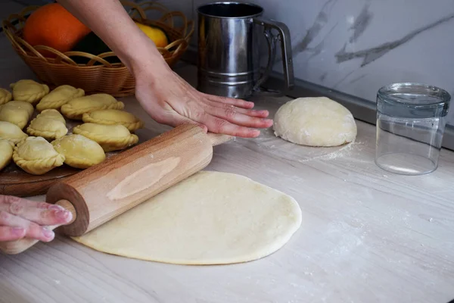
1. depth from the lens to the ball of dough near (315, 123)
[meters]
Approximately 1.114m.
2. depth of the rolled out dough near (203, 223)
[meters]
Approximately 0.960m.
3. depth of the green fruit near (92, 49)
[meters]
Approximately 1.225m.
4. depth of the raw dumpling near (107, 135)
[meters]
Approximately 1.056m.
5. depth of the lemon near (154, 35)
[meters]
Approximately 1.256m.
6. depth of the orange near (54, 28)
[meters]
Approximately 1.222m.
